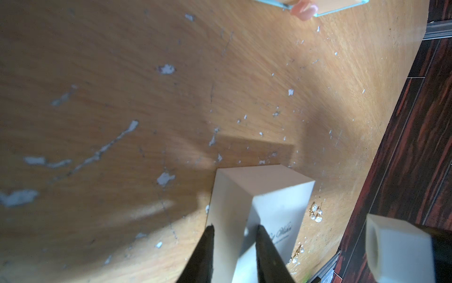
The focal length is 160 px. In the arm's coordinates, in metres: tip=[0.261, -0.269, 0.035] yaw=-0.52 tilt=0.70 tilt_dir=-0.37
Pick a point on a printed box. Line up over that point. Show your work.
Printed box: pixel (276, 206)
Spot straight below the gripper: (229, 231)
Offset right in the image ≈ 0.027 m
Offset up in the image ≈ 0.011 m
Image right, in the arm's axes = (cos(yaw), sin(yaw)) = (cos(-0.52), sin(-0.52)) = (0.868, -0.497)
Image up, in the arm's axes = (-sin(yaw), cos(yaw)) = (0.497, 0.868)
Move = offset right * image right + offset up * image up = 0.027 * (0.868, -0.497) + 0.011 * (0.497, 0.868) = (0.029, -0.004) m
Goal = tip + move = (0.261, -0.269) + (0.029, -0.004) = (0.290, -0.273) m
Length of the move = sqrt(0.029^2 + (-0.004)^2) = 0.029 m
Lined up already (within 0.02 m)? 0.029 >= 0.02, so no
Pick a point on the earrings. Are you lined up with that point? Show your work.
Earrings: pixel (316, 213)
Spot straight below the gripper: (229, 231)
Offset right in the image ≈ 0.217 m
Offset up in the image ≈ -0.134 m (measured parallel to the ground, though from here the point appears above the landing spot)
Image right, in the arm's axes = (cos(yaw), sin(yaw)) = (cos(-0.52), sin(-0.52)) = (0.868, -0.497)
Image up, in the arm's axes = (-sin(yaw), cos(yaw)) = (0.497, 0.868)
Move = offset right * image right + offset up * image up = 0.217 * (0.868, -0.497) + (-0.134) * (0.497, 0.868) = (0.122, -0.224) m
Goal = tip + move = (0.261, -0.269) + (0.122, -0.224) = (0.383, -0.493) m
Length of the move = sqrt(0.122^2 + (-0.224)^2) = 0.255 m
Lined up (within 0.02 m)? 0.255 >= 0.02, so no
